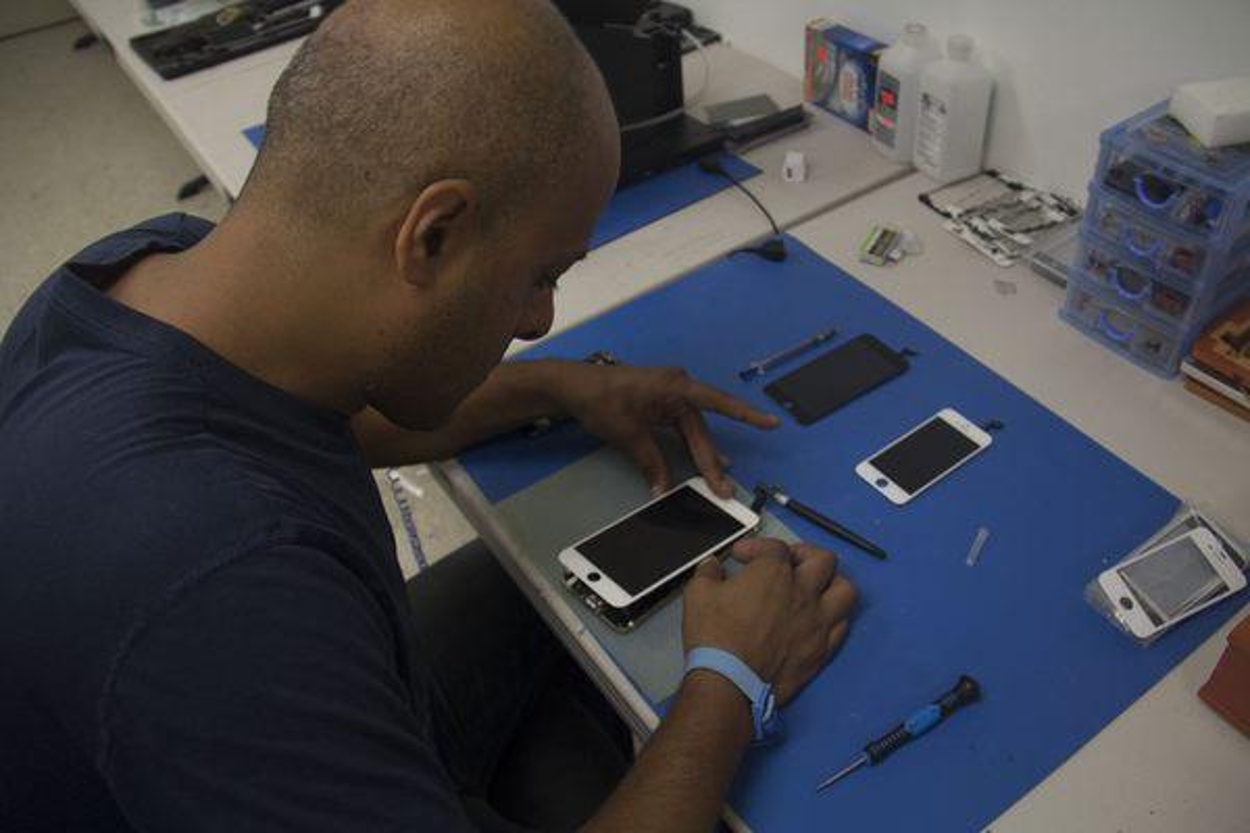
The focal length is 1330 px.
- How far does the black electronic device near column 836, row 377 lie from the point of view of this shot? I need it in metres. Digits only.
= 1.227
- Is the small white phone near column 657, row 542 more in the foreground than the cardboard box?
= yes
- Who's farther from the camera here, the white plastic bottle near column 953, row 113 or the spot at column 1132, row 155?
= white plastic bottle near column 953, row 113
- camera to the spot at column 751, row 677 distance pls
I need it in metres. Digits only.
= 0.989
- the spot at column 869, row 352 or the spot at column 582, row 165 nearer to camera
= spot at column 582, row 165
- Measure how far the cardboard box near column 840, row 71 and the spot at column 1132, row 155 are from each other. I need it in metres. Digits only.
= 0.464
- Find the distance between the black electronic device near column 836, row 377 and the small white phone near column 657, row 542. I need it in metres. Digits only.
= 0.252
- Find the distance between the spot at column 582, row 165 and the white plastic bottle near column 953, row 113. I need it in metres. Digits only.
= 0.607
